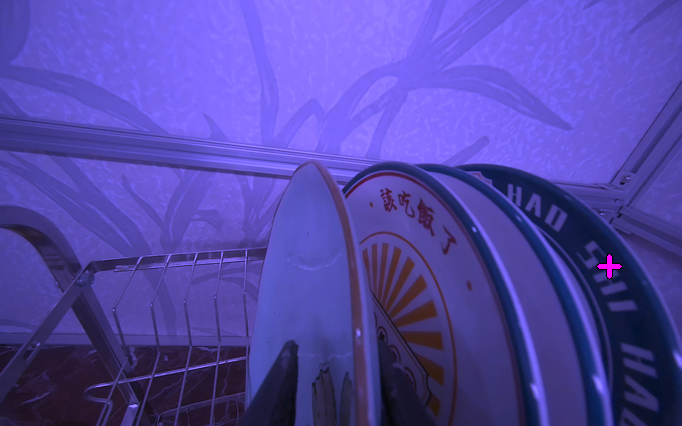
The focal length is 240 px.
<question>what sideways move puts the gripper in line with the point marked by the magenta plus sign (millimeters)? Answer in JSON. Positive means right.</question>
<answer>{"right_mm": 121}</answer>
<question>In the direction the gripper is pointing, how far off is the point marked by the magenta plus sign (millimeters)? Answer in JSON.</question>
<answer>{"answer_mm": 20}</answer>
